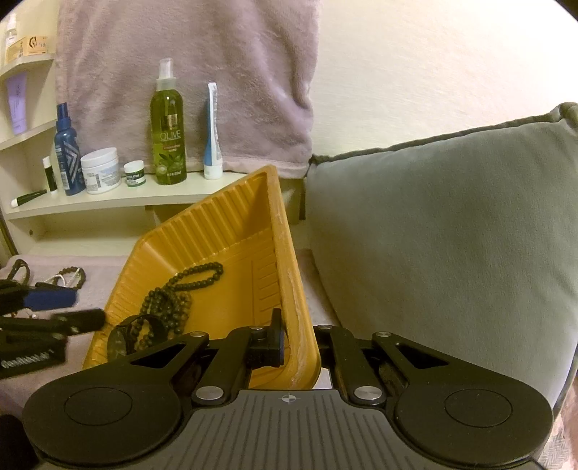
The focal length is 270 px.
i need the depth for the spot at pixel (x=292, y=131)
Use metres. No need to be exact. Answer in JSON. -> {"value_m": 0.37}
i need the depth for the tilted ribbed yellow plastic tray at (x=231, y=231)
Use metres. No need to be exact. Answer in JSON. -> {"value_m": 0.33}
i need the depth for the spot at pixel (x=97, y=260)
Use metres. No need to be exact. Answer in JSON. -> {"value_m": 0.34}
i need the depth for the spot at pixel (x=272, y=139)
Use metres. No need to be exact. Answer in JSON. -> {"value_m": 0.37}
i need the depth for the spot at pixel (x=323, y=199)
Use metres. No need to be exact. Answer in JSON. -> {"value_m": 0.33}
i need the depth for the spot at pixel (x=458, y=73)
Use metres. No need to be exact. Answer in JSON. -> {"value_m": 0.35}
